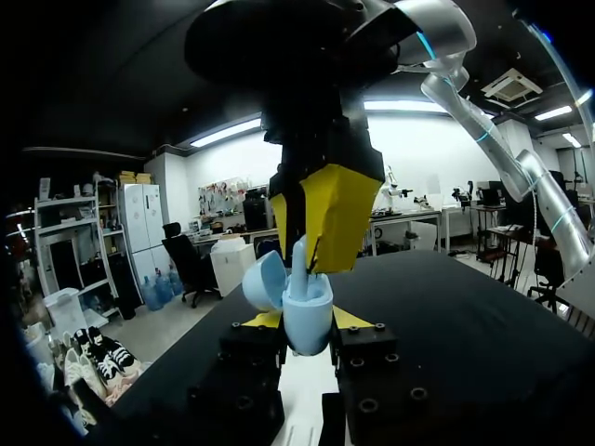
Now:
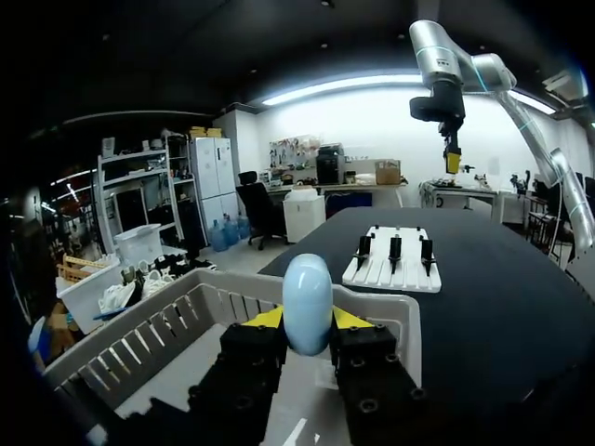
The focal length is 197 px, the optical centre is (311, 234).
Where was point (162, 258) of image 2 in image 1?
[80, 333]
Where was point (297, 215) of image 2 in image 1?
[226, 267]
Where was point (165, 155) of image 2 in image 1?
[94, 203]
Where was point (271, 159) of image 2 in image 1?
[201, 206]
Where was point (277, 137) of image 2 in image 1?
[206, 181]
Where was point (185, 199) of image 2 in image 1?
[116, 252]
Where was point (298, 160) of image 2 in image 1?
[227, 205]
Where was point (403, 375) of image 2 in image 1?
on the gripper
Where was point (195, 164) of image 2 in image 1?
[124, 214]
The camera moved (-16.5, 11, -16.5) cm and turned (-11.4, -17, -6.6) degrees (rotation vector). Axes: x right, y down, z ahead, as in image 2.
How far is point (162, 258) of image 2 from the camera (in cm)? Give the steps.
Same point in image 1: (80, 333)
Lens distortion: too large to triangulate
Depth by eye ≈ 82.1 cm
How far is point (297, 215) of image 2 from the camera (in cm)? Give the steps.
Same point in image 1: (226, 267)
Lens distortion: too large to triangulate
Depth by eye ≈ 254.8 cm
